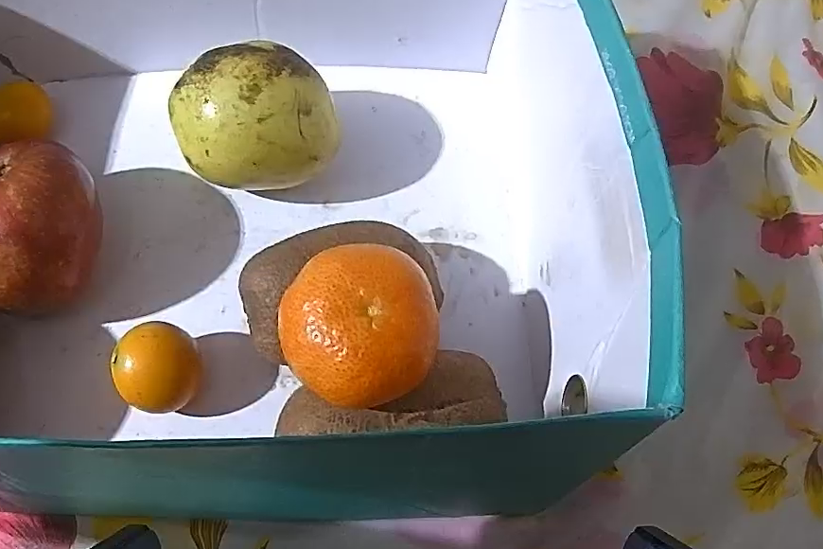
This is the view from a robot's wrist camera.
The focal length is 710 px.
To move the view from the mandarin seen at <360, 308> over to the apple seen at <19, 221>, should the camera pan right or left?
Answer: Left
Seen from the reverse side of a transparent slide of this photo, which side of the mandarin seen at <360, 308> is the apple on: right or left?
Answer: Right
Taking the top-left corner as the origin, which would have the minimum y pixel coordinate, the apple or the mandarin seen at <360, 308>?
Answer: The apple
